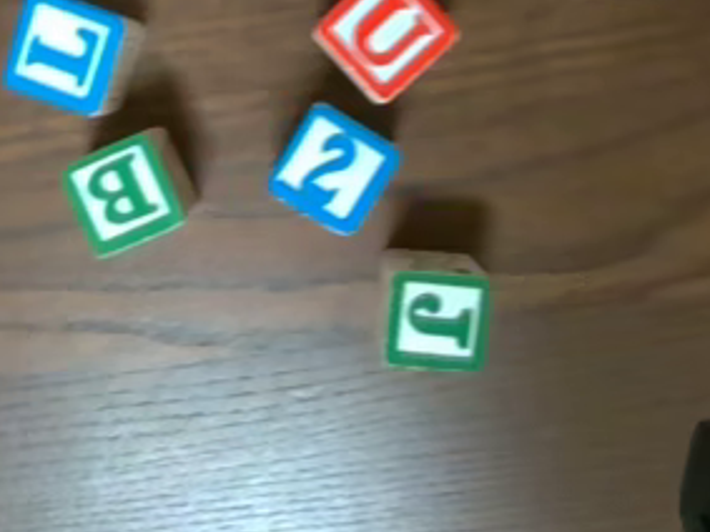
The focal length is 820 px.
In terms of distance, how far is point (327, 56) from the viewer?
0.859 feet

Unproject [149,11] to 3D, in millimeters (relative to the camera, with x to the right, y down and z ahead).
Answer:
(-67, -83, 255)

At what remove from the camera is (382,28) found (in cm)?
23.1

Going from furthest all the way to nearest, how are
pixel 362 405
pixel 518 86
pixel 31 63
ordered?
pixel 362 405 → pixel 518 86 → pixel 31 63

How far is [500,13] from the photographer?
10.33 inches

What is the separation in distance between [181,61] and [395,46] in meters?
0.073

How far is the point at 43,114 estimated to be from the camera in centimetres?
26.1

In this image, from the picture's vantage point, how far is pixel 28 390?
11.11 inches

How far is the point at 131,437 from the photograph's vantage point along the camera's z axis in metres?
0.288

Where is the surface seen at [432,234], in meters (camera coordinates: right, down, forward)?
(0.025, -0.011, 0.278)

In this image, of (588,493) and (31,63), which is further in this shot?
(588,493)

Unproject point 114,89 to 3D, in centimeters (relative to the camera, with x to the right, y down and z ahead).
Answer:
(-7.3, -5.4, 23.8)

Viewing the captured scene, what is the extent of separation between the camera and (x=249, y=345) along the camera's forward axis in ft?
0.928

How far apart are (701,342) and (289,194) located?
152 mm

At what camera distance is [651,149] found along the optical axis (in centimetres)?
27.5

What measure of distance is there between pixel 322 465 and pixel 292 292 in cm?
6.4

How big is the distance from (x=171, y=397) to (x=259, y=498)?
49mm

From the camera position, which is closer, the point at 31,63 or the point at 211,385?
the point at 31,63

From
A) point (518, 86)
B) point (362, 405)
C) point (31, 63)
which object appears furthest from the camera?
point (362, 405)

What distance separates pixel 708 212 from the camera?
281 mm

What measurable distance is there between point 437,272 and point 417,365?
0.029 m

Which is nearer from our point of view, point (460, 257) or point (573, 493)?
point (460, 257)

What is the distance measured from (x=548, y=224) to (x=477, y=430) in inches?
2.98
